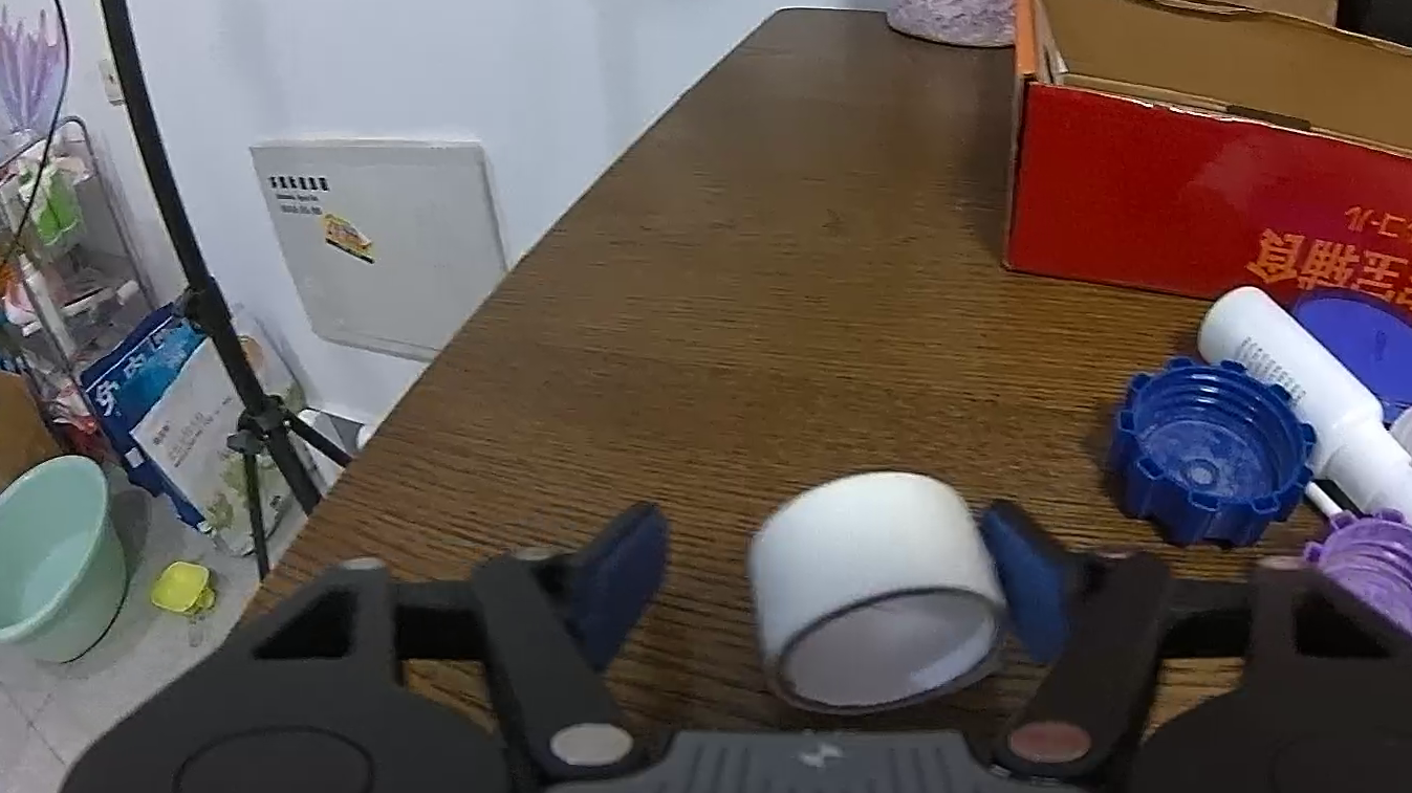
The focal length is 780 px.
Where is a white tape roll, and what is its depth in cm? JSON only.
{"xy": [877, 601], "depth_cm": 11.7}
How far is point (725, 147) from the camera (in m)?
0.361
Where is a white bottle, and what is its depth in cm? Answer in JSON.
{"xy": [1244, 327], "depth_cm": 20.4}
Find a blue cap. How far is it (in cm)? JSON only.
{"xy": [1378, 340], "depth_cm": 21.1}
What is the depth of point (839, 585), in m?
0.119
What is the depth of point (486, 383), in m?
0.224
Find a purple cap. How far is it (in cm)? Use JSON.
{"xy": [1402, 568], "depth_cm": 13.8}
